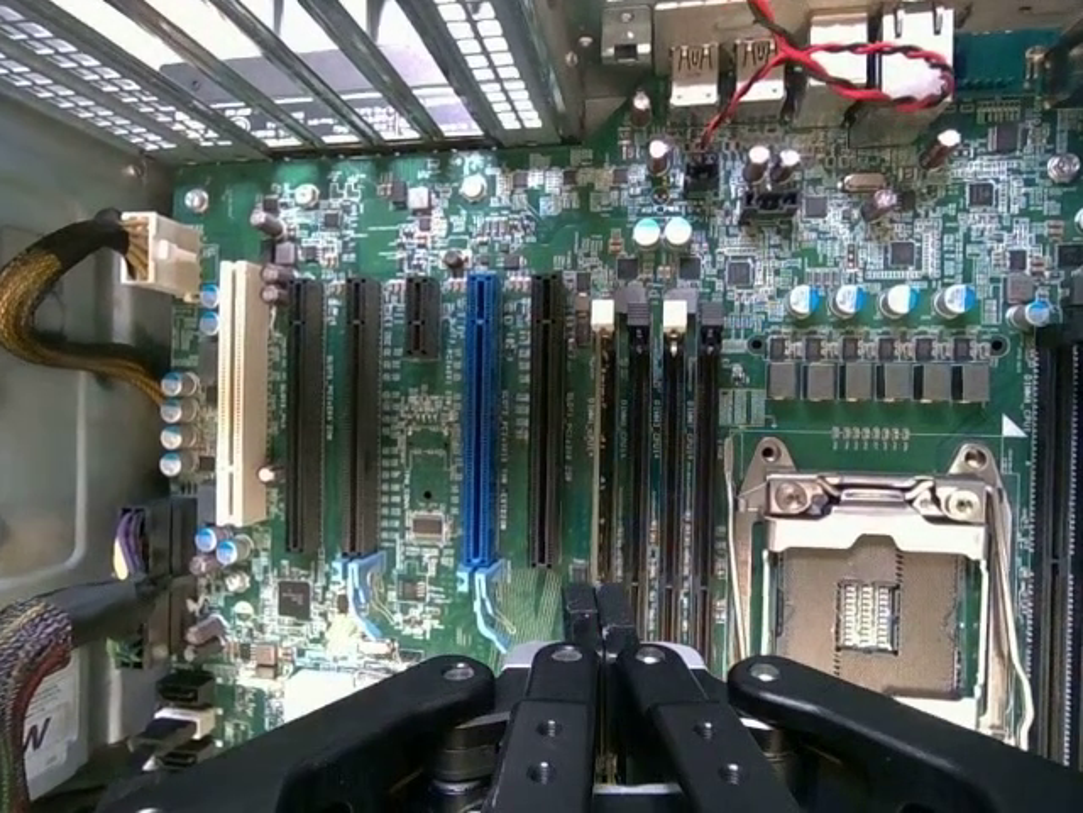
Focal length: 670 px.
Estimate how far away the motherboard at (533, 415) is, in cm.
20.7
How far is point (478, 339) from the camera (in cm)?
20.7
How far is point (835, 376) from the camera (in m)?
0.192
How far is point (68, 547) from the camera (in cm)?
20.4
